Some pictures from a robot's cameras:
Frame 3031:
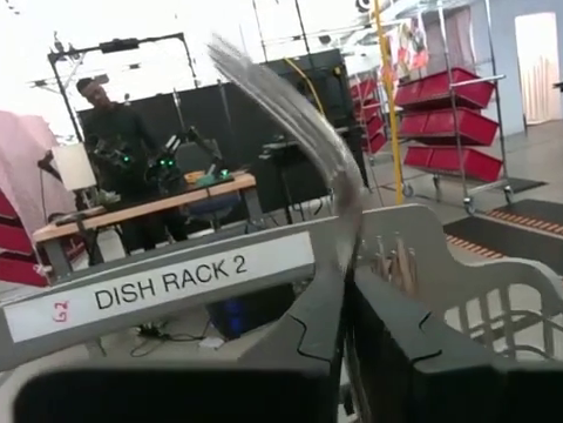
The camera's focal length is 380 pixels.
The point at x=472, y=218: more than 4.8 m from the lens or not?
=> No.
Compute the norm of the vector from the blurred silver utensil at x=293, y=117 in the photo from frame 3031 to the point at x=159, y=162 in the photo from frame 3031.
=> It's about 2.61 m.
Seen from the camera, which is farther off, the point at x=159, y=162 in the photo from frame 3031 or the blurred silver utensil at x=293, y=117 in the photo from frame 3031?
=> It's the point at x=159, y=162 in the photo from frame 3031.
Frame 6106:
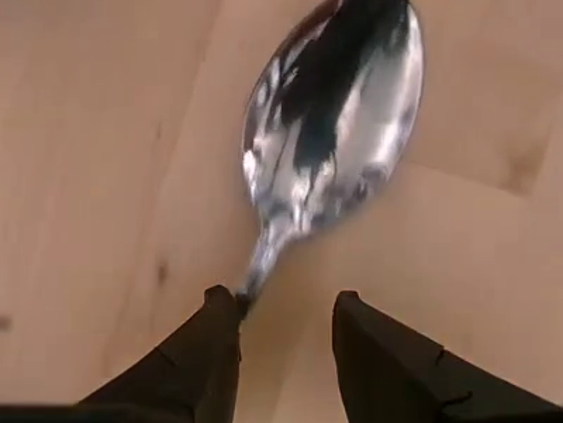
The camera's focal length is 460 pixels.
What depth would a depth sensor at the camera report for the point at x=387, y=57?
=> The depth is 0.10 m.
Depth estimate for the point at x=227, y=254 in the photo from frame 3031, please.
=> Close to 0.13 m.
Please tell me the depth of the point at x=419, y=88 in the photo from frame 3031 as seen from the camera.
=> Roughly 3.38 m from the viewpoint.
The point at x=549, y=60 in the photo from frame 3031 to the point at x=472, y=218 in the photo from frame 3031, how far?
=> I get 3.34 m.
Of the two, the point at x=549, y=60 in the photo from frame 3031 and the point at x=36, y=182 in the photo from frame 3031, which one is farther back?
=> The point at x=549, y=60 in the photo from frame 3031 is farther.
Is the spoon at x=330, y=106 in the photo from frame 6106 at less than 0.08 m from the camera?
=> No.
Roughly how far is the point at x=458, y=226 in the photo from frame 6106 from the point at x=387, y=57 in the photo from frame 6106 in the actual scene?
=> Approximately 0.04 m.
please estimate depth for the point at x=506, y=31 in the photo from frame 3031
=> Roughly 4.65 m from the viewpoint.
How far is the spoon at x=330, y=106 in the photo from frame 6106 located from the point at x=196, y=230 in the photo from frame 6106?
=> That's roughly 0.04 m.
